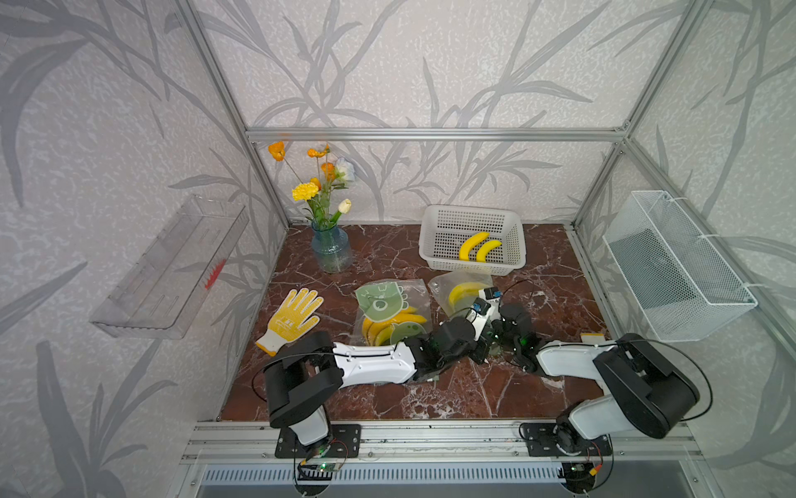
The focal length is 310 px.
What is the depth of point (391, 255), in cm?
113.7
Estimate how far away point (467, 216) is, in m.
1.150
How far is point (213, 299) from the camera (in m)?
0.849
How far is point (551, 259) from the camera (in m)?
1.122
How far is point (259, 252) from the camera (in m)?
1.090
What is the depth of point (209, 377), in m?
0.832
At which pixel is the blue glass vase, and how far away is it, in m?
(331, 248), 1.002 m
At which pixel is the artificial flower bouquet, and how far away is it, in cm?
(316, 193), 88.1 cm
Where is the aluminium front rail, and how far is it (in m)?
(217, 441), 0.769 m
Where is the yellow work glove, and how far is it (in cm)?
(294, 318), 95.8 cm
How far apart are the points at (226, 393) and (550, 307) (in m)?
1.014
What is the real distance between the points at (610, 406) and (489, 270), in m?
0.551
